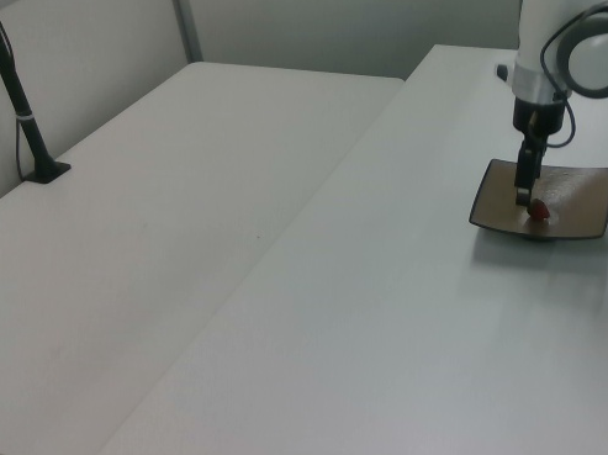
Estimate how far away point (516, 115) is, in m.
1.125
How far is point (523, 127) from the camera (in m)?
1.120
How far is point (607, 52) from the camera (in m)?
0.918
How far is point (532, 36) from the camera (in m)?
1.034
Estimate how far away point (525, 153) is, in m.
1.105
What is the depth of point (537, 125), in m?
1.107
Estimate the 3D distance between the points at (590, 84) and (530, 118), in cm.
16.6
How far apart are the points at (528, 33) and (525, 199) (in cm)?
25.2
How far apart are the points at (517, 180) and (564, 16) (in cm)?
24.4
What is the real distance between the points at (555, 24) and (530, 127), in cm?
15.9
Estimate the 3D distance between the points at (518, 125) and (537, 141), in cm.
3.7
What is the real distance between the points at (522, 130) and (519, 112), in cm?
2.6
